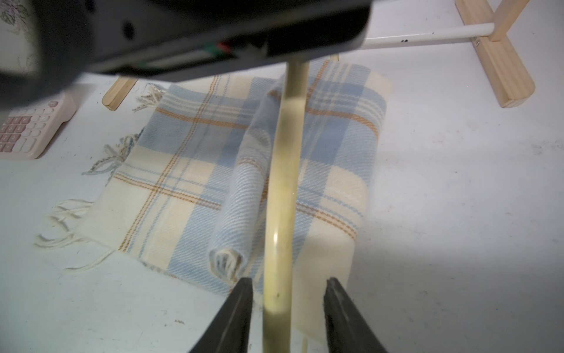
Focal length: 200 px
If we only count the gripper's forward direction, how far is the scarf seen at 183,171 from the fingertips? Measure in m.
0.150 m
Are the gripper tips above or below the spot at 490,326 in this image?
above
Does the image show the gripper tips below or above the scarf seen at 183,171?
below
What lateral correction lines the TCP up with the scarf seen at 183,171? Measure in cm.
12.1 cm left
